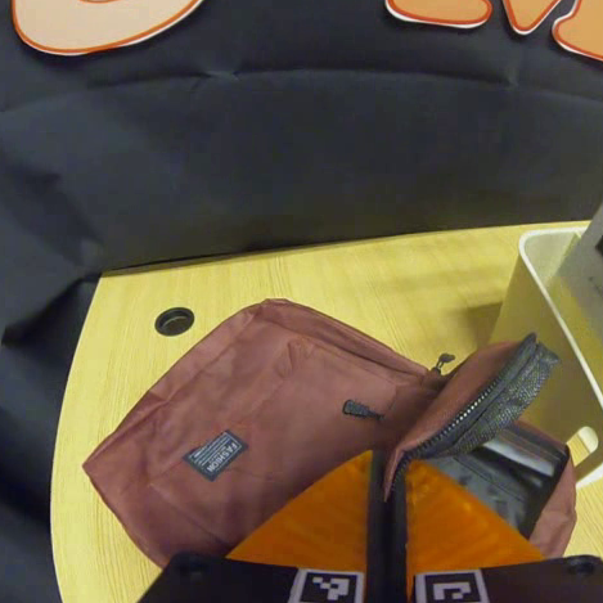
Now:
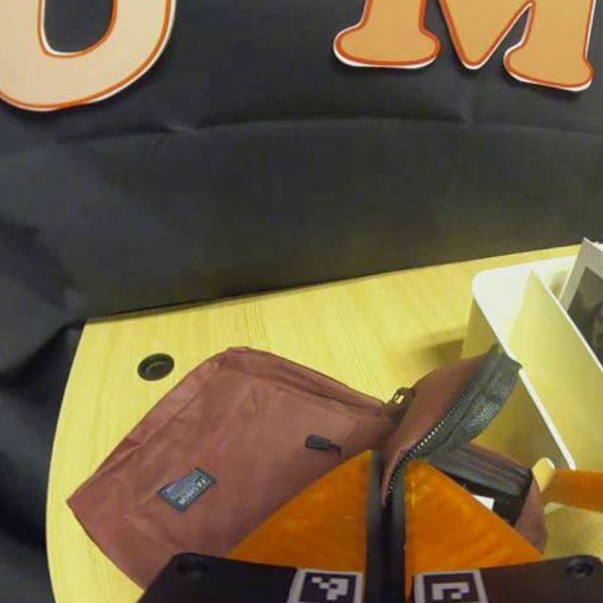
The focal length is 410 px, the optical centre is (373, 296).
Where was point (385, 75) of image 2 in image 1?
[435, 32]
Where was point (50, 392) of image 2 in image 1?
[61, 349]
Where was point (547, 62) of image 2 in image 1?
[594, 35]
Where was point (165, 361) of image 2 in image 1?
[184, 316]
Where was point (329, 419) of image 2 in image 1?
[369, 384]
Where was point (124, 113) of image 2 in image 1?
[159, 57]
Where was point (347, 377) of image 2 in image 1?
[384, 338]
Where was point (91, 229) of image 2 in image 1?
[116, 178]
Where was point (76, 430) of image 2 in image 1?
[88, 389]
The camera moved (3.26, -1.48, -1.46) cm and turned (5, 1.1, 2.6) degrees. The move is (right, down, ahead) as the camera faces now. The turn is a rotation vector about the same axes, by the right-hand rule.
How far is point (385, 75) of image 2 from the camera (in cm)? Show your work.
Match in image 1: (435, 32)
Lens distortion: too large to triangulate
Depth: about 39.2 cm
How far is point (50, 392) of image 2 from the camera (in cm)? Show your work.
Match in image 1: (61, 349)
Lens distortion: too large to triangulate
Depth: about 44.9 cm
